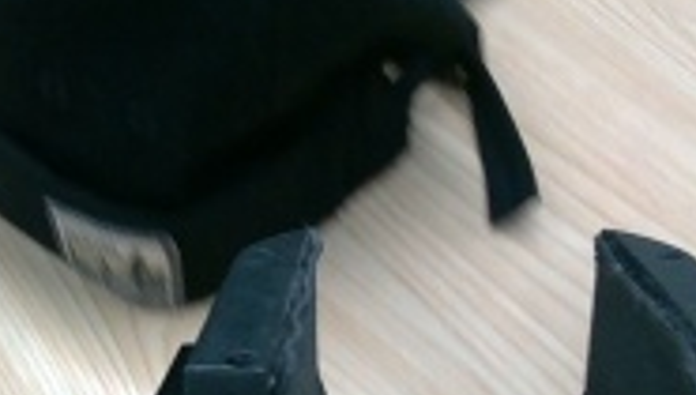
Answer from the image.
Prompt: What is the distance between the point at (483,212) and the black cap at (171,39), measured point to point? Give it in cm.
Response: 10.2

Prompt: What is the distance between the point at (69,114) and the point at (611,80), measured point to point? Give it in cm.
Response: 18.4

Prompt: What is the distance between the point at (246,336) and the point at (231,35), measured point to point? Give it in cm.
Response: 14.0

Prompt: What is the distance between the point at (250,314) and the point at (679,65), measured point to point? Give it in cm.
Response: 26.1

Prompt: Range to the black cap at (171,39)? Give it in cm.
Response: 20.9

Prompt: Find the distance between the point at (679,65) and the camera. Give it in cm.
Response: 30.1

